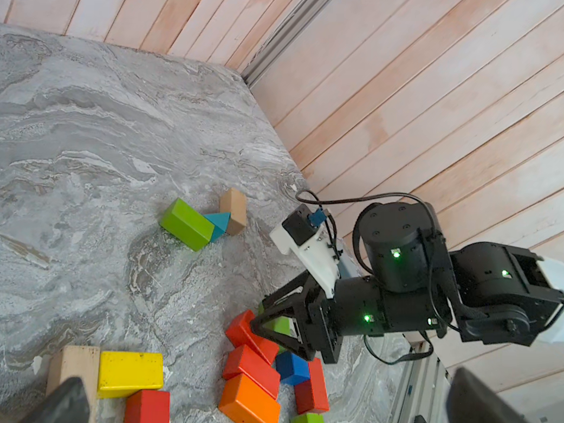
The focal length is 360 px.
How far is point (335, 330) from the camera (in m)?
0.389
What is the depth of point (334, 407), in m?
0.504
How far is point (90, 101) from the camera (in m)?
0.479
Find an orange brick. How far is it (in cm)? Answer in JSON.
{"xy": [250, 406], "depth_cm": 37.4}
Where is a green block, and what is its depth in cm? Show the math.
Position in the image: (185, 223)
Edge pixels: (166, 209), (209, 241)
Apparent span = √((209 - 166)² + (241 - 209)²) = 54 px
True span ≈ 6.5 cm
Depth = focal length · true span / apparent span = 360 · 6.5 / 54 = 43.3 cm
